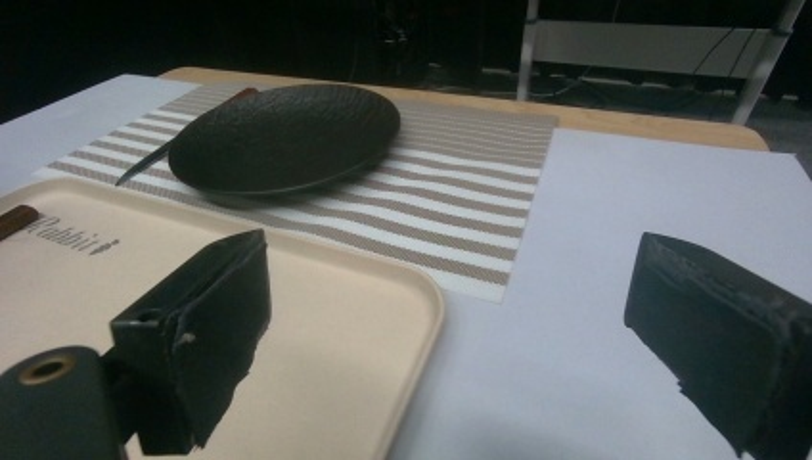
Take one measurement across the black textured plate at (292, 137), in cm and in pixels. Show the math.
Physical size: about 20.3 cm
Edges: (168, 159), (399, 121)
Size in pixels = sqrt((399 - 168)^2 + (159 - 121)^2) = 234 px
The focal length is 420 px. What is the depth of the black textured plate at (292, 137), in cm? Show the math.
Distance = focal length * physical size / size in pixels = 420 * 20.3 / 234 = 36.4 cm
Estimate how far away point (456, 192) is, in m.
0.33
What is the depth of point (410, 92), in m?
0.54
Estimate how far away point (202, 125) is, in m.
0.41
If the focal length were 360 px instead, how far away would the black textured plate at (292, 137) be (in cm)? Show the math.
Distance = focal length * physical size / size in pixels = 360 * 20.3 / 234 = 31.2 cm
